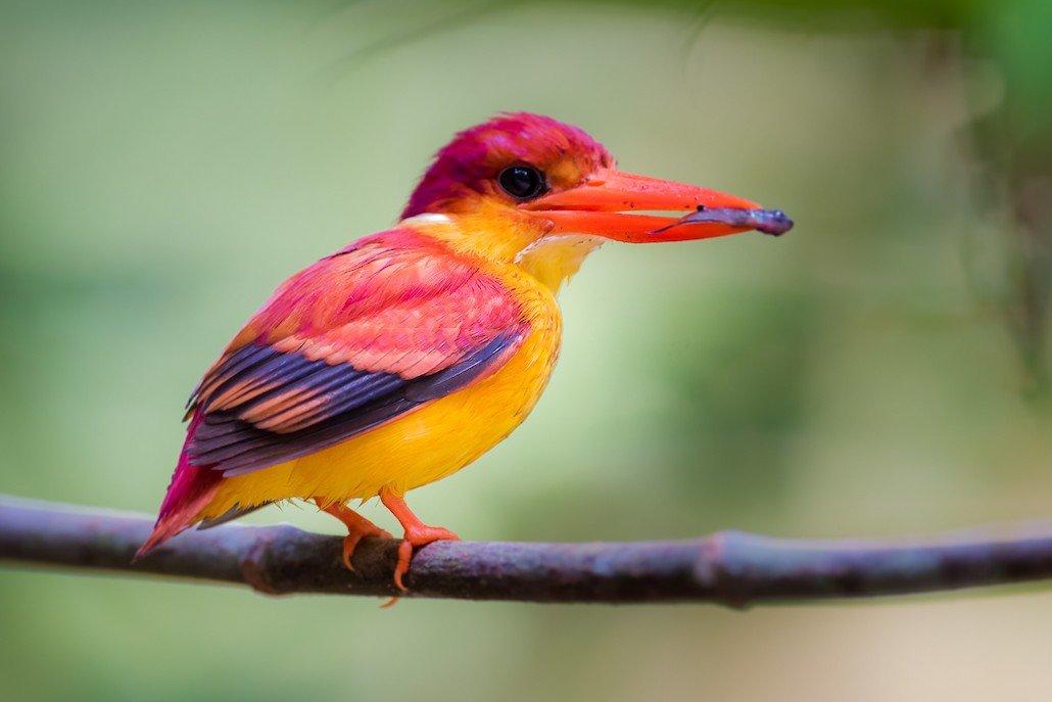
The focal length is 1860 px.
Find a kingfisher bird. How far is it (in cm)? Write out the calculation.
Position in the image: (421, 333)
Endpoints: (141, 554), (641, 177)
Apparent size = sqrt((641 - 141)^2 + (554 - 177)^2) = 626 px
Real size ≈ 9.9 cm
Depth = focal length * real size / apparent size = 1860 * 9.9 / 626 = 29.4 cm
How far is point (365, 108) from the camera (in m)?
0.368
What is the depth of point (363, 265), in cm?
29.5
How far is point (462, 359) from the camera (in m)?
0.298
